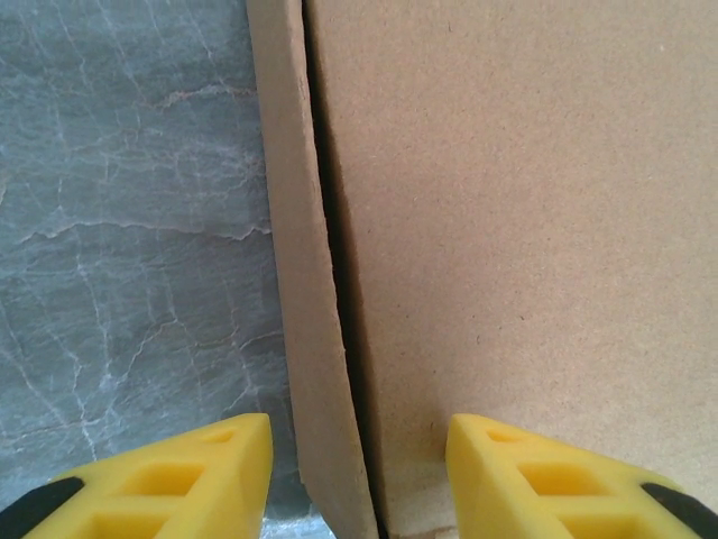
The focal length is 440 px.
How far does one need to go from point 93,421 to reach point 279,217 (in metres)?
0.077

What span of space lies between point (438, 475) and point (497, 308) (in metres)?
0.038

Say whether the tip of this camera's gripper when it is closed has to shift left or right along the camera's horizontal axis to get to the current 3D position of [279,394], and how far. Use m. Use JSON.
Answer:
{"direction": "left", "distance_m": 0.024}

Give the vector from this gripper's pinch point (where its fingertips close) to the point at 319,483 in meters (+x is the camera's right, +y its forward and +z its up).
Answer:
(-0.010, 0.025, -0.023)

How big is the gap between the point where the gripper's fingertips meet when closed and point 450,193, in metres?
0.055

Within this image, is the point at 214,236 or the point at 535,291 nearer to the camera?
the point at 535,291

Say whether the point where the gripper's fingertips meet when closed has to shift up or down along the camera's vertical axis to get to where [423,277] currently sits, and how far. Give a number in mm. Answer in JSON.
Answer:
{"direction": "up", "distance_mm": 33}

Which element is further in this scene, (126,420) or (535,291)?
(126,420)

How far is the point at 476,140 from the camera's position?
0.096 metres

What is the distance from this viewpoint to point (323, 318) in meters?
0.092

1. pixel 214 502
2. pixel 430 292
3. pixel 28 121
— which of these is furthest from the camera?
pixel 28 121

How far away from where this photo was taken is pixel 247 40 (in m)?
0.132

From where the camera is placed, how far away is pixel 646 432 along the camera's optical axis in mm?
111

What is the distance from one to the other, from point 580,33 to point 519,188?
45mm

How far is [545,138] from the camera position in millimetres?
102

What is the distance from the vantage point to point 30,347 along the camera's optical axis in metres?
0.116

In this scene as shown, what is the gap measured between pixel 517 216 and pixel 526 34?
4.3cm

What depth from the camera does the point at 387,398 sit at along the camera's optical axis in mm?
89

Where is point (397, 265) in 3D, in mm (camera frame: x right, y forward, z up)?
(9, 90, 1)

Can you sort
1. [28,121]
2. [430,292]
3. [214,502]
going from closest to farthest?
[214,502], [430,292], [28,121]

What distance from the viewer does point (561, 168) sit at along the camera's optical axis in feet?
0.338

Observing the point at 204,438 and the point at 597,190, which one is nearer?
the point at 204,438

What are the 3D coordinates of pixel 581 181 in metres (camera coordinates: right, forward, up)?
(0.055, 0.105, 0.021)

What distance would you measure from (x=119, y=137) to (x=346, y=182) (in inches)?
2.94

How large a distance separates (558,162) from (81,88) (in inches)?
4.92

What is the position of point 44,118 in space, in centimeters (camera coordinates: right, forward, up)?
(-8.2, 11.6, 4.0)

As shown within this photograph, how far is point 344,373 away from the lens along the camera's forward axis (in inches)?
3.54
